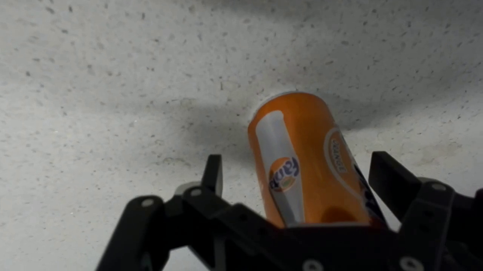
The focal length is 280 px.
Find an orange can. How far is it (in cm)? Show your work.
Pixel: (302, 150)
Opposite edges: (261, 196), (350, 152)
Size in pixels = √((350 - 261)² + (196 - 152)²) = 99 px
Real size ≈ 5.5 cm
Distance = focal length × real size / size in pixels = 280 × 5.5 / 99 = 15.6 cm
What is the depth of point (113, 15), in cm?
12.6
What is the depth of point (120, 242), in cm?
8.5
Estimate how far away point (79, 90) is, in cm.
15.3
